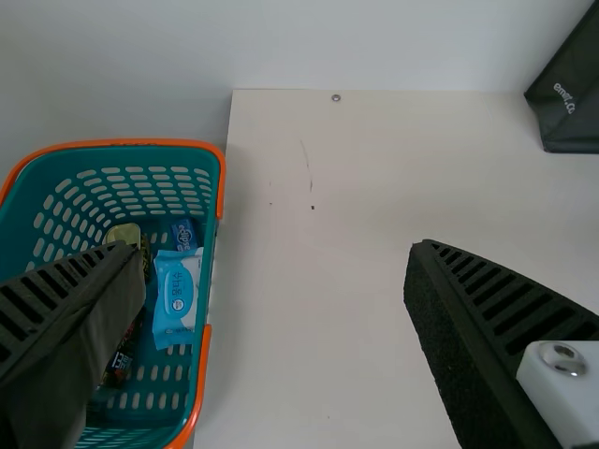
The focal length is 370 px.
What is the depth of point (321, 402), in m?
0.393
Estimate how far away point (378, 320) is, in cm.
43.3
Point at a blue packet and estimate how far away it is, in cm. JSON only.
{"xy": [178, 268], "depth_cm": 54.8}
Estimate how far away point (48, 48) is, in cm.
51.9
